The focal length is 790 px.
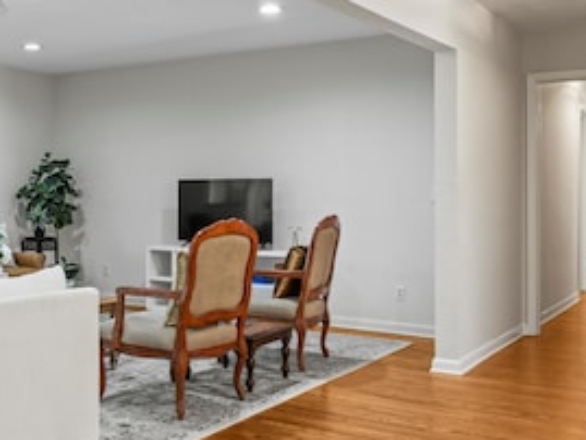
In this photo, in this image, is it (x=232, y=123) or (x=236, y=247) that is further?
(x=232, y=123)

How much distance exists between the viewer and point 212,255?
4.26 m

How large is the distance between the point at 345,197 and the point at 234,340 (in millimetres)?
2968

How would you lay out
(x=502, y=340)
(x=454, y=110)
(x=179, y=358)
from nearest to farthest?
(x=179, y=358)
(x=454, y=110)
(x=502, y=340)

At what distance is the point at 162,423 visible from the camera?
404 centimetres

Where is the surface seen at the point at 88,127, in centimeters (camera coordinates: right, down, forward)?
(-227, -103, 849)

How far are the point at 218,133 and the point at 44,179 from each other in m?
2.04

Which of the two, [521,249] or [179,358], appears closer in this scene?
[179,358]

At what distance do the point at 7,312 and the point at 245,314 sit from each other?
1.80m

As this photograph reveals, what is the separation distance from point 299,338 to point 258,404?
99 centimetres

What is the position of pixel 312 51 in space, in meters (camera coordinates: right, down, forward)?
(0.16, -1.54, 7.32)

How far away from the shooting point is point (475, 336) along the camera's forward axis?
5.84 metres

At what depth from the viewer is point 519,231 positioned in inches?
276

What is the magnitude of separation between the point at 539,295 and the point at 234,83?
10.7 ft

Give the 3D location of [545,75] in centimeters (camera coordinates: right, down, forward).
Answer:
(200, -119, 693)

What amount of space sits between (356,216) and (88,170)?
3.11 metres

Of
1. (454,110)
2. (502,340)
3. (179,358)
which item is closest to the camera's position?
(179,358)

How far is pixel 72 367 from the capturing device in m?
3.37

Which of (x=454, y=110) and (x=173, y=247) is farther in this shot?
(x=173, y=247)

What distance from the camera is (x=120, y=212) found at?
27.4 feet

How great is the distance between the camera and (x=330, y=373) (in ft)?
17.7

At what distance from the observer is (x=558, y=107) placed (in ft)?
27.0

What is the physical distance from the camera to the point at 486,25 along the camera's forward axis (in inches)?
236
